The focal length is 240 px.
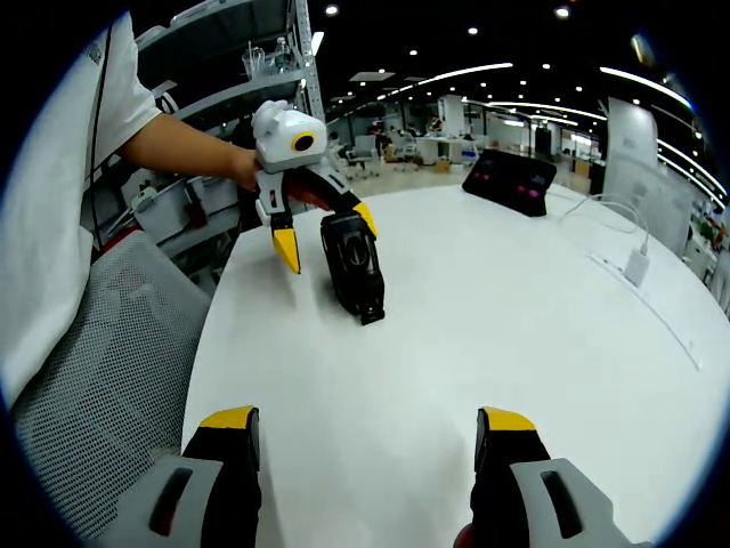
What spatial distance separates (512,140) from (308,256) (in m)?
5.785

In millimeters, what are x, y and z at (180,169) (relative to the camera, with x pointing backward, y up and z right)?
(-238, 173, -268)

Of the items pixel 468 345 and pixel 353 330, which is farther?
pixel 353 330

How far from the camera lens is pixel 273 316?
25.8cm

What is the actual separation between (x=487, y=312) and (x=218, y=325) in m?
0.306

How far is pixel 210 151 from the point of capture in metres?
0.243

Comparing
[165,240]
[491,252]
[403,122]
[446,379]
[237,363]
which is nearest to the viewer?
[446,379]

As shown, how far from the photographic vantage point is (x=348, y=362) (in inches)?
7.81

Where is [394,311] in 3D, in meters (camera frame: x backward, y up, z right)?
(-0.244, -0.021, 0.027)

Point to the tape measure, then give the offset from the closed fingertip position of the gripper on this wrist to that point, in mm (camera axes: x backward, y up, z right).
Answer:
[353, 262], offset (-90, 87, -17)

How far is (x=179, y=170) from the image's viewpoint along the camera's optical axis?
0.239 meters

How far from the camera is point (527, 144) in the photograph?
369.6cm

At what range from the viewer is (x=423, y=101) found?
14.233 feet

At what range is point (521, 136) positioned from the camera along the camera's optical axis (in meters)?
3.692

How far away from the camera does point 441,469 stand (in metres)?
0.114

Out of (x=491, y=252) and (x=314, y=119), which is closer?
(x=314, y=119)

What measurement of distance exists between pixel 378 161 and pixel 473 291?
501.3cm

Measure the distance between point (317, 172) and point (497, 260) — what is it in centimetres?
26.1
